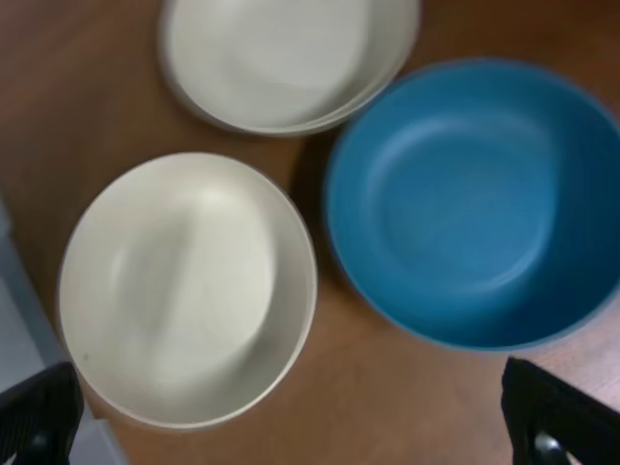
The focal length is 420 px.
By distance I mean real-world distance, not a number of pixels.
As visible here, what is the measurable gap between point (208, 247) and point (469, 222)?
21.4cm

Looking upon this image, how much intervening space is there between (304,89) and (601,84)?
0.237 metres

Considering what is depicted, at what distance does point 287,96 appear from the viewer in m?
0.377

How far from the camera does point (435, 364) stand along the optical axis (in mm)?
319

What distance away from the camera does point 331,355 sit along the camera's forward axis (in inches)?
12.95

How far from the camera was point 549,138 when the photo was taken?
326 millimetres

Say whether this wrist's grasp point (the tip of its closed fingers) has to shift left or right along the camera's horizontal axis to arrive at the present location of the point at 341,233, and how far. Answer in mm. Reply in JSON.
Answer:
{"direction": "right", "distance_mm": 29}

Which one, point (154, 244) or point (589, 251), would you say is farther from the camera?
point (154, 244)

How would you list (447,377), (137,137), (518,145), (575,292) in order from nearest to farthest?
(575,292)
(447,377)
(518,145)
(137,137)

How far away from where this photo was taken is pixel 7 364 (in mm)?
356

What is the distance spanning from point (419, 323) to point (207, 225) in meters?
0.191

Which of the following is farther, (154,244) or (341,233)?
(154,244)

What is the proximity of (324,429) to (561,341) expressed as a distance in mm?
184

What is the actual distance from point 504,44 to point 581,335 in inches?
9.39

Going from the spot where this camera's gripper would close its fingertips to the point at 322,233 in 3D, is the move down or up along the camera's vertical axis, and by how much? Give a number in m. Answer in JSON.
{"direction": "up", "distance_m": 0.034}

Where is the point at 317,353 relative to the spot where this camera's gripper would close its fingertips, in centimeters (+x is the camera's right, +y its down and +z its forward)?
(1.2, 6.1, 23.7)

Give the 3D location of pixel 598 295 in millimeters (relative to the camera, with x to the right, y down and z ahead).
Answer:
(182, 40, 276)

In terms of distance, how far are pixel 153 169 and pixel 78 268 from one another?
0.102 m

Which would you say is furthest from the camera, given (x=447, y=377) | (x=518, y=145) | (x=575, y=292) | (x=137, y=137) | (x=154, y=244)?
(x=137, y=137)

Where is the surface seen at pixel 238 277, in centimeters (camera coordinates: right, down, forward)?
(-6.1, 3.7, 35.0)

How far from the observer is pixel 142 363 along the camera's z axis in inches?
13.55

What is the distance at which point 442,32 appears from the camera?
0.369 metres

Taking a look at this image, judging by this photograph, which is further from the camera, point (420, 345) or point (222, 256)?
point (222, 256)

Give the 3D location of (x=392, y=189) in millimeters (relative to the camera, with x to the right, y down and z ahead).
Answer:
(66, -35, 347)

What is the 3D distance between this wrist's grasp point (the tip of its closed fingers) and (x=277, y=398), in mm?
253

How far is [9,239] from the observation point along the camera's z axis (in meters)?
0.384

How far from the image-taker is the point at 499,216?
1.094 feet
